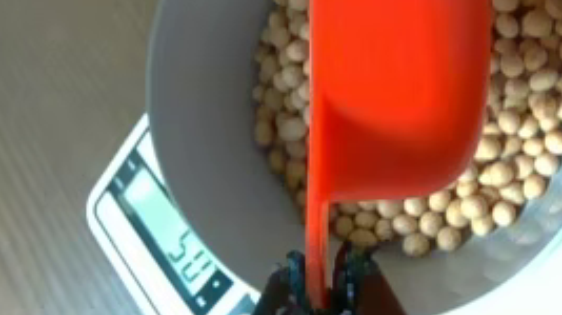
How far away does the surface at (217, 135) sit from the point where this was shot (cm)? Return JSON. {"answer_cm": 19.8}
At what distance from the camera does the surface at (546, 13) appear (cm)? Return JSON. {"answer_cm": 16.8}
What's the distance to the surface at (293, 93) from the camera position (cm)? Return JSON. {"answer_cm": 20.0}
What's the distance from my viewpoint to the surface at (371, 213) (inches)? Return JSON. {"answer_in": 7.7}
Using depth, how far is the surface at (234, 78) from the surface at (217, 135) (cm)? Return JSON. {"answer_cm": 2.0}
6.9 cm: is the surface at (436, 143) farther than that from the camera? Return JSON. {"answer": true}
